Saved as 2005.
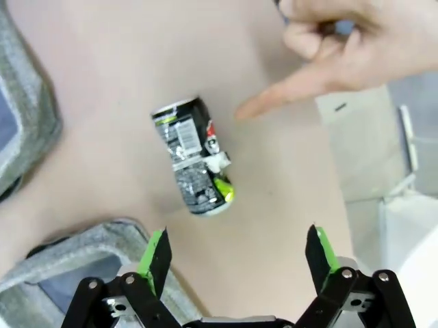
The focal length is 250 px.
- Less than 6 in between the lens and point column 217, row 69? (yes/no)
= No.
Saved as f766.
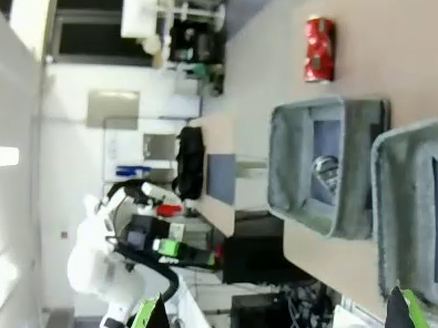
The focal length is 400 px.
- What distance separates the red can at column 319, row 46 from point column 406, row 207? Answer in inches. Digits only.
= 15.1
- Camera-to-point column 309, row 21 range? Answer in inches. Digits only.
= 29.3
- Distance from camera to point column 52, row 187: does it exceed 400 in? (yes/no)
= No.
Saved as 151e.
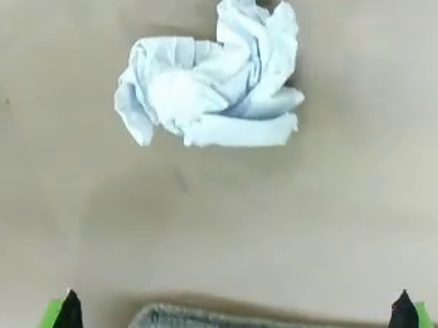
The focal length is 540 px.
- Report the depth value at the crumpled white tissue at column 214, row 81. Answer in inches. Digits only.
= 7.7
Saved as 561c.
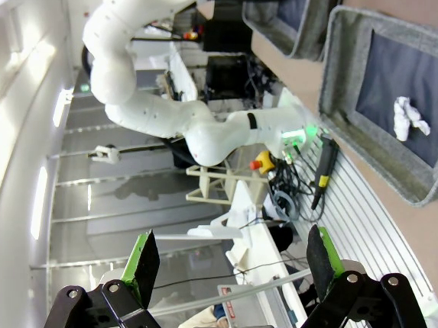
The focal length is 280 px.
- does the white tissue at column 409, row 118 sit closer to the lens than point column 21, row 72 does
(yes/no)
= Yes.
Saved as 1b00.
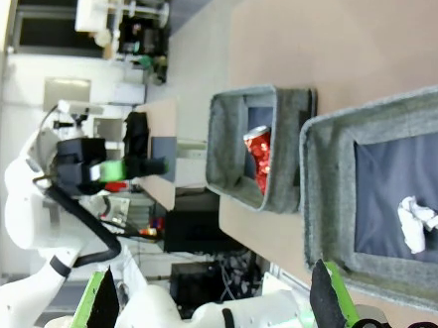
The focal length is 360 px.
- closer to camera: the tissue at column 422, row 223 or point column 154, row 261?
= tissue at column 422, row 223
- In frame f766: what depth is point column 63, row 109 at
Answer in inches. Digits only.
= 226.8
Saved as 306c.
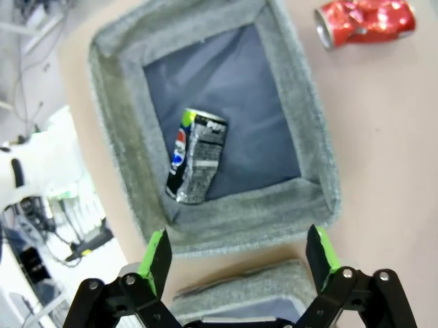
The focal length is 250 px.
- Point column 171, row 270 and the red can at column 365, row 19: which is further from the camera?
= point column 171, row 270
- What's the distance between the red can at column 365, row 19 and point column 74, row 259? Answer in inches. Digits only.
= 32.1
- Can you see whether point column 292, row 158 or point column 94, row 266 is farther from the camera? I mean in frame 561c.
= point column 94, row 266
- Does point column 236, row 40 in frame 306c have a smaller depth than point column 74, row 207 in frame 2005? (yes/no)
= No.
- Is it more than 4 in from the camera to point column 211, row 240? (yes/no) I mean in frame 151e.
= Yes.
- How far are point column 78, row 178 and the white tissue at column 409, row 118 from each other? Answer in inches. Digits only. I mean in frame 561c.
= 145.2
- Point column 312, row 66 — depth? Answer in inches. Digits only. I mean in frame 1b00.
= 24.5
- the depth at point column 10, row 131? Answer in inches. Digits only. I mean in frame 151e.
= 7.6
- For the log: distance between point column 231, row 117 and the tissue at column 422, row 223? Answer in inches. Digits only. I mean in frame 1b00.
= 21.7
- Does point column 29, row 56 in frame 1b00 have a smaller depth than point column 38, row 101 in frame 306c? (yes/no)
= No.
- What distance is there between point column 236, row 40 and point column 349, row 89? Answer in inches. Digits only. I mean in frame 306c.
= 6.1
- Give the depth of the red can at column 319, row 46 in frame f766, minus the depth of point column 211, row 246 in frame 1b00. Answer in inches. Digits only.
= -48.7
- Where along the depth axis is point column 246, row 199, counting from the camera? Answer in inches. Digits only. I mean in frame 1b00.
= 28.6
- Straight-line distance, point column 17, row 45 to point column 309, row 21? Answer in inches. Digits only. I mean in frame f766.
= 194.7
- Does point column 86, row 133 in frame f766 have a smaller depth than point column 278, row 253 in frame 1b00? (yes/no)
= No.
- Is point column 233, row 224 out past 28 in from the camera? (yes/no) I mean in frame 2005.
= No.
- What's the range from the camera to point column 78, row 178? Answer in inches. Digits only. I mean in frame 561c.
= 131.7
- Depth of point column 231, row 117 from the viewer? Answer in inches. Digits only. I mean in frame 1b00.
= 33.5
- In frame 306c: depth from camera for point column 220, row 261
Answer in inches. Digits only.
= 13.6
